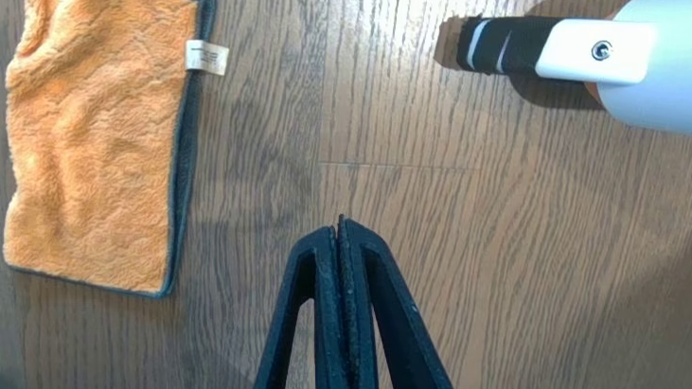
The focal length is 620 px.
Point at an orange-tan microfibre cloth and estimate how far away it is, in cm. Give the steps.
Pixel: (102, 87)
Edge pixels: (6, 116), (195, 140)
Apparent span = √((195 − 6)² + (140 − 116)²) = 191 px
True span ≈ 14.0 cm
Depth = focal length × true span / apparent span = 620 × 14.0 / 191 = 45.4 cm
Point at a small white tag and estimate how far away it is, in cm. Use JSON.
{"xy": [204, 54], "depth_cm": 43.6}
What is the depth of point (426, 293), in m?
0.507
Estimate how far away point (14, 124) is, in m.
0.456
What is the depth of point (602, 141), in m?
0.465
